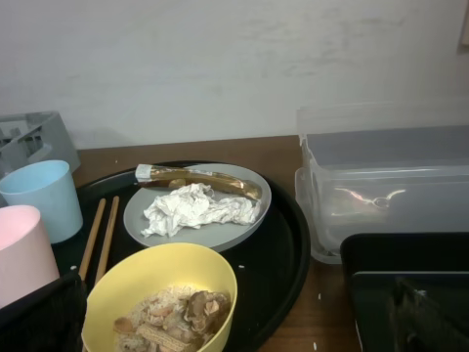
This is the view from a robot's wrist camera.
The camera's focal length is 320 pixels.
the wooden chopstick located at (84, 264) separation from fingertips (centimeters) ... 31.0
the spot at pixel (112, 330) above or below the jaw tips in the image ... below
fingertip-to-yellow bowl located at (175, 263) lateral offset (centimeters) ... left by 5.6
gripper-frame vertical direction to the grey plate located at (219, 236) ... down
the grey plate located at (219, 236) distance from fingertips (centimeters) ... 27.8
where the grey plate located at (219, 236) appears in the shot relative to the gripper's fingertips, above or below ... above
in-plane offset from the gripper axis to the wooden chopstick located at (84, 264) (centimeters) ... left by 16.8, down by 16.3
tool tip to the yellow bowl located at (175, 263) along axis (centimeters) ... 16.2
